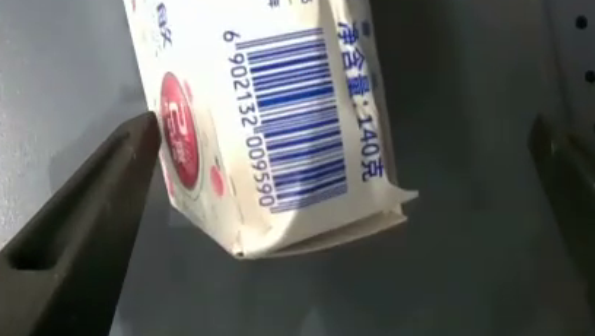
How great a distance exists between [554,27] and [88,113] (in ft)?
0.629

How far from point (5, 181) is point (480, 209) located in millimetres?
195

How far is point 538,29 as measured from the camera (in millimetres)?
215

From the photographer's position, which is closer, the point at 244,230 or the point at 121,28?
the point at 244,230

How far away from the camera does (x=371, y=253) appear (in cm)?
20.2

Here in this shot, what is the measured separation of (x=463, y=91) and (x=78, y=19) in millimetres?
160

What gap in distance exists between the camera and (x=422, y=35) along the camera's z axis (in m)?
0.202

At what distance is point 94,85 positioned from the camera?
0.142m

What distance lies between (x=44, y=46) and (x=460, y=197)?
17.8cm

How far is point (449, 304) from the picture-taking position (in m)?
0.229

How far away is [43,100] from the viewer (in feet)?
0.449

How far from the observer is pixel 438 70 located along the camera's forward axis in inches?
8.26

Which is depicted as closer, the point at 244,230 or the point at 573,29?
the point at 244,230

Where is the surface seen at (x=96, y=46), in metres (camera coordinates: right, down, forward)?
(-0.058, -0.036, 0.141)

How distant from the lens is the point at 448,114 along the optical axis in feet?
0.709

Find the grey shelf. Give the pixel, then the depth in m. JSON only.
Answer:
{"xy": [2, 16], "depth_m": 0.130}

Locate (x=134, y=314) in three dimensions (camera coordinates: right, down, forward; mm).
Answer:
(-51, 46, 156)
